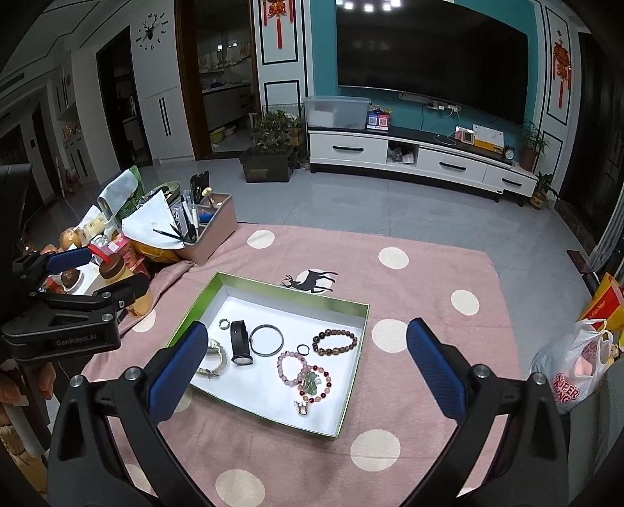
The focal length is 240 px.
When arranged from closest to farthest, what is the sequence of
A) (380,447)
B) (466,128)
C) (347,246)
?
(380,447) < (347,246) < (466,128)

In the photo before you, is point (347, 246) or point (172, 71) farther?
point (172, 71)

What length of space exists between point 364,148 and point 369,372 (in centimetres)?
166.0

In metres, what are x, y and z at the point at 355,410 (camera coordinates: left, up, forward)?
(-0.069, -0.234, 0.297)

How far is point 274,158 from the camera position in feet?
5.566

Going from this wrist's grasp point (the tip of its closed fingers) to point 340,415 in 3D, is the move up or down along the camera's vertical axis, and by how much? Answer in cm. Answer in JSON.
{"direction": "down", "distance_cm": 19.9}

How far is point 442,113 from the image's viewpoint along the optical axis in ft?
4.993

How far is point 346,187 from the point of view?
172.9cm

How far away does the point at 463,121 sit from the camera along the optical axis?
1.483 m

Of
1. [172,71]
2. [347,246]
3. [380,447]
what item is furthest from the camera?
[172,71]

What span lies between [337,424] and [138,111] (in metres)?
3.513

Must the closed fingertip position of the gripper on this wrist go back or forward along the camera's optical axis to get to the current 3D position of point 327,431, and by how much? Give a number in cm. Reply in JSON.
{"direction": "forward", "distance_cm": 14.4}

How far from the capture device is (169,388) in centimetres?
7.0

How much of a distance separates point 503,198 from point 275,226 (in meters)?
2.198

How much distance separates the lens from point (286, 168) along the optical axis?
174.1 centimetres

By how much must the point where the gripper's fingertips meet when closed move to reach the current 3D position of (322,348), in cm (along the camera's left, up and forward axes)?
(-2.2, -12.1, 25.0)

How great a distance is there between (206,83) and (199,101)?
4.072 feet

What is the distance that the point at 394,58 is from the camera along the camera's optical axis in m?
1.292

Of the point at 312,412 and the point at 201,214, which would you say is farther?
the point at 201,214

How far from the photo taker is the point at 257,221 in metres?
1.440

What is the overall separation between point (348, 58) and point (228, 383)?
2.071 meters

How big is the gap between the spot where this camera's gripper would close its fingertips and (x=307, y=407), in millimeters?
257

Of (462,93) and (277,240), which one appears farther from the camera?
(462,93)

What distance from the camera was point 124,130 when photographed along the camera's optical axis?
2614 mm

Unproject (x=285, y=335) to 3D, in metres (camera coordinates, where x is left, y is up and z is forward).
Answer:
(0.040, -0.143, 0.399)

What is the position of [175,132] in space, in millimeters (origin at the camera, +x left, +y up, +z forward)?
(1544, 1399, 2219)

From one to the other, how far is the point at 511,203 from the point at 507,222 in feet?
1.490
